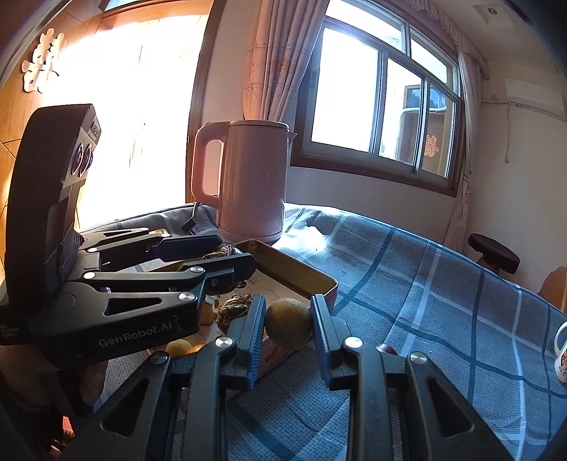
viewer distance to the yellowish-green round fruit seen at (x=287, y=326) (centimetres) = 10
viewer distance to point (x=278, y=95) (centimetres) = 83
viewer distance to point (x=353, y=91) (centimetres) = 110
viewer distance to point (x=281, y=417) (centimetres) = 13
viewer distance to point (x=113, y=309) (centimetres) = 7
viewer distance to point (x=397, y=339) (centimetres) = 21
